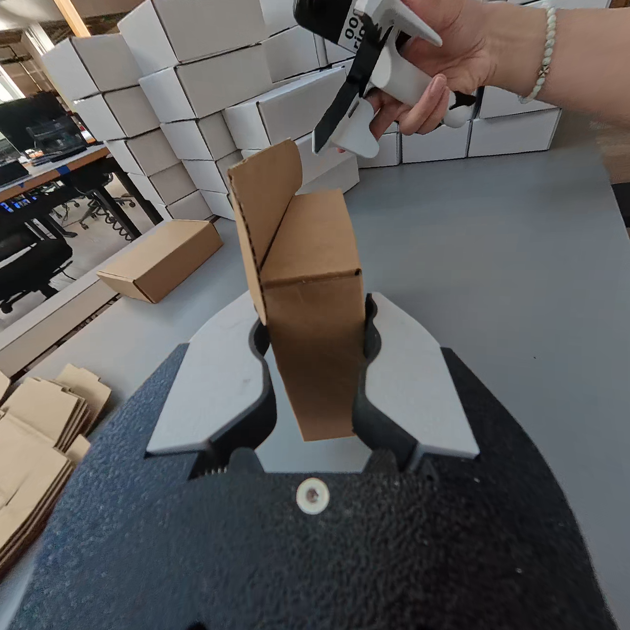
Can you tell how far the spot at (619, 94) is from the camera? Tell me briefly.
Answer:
Its depth is about 9.4 inches.
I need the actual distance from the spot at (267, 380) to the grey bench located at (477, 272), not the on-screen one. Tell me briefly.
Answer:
Roughly 10.4 inches in a straight line.
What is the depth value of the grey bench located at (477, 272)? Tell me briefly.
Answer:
The grey bench located at (477, 272) sits about 10.4 inches away.
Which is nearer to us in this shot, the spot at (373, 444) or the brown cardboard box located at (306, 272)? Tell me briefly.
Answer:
Pretty sure it's the spot at (373, 444).
